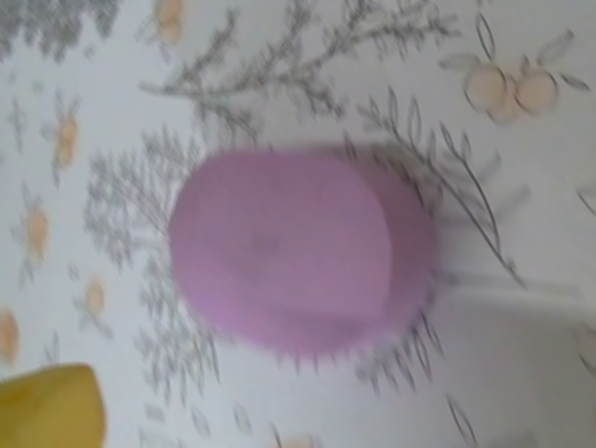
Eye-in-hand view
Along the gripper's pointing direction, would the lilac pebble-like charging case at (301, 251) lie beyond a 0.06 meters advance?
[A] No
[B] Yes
A
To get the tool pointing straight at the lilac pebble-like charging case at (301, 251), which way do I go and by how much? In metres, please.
left: 0.009 meters; up: 0.007 meters
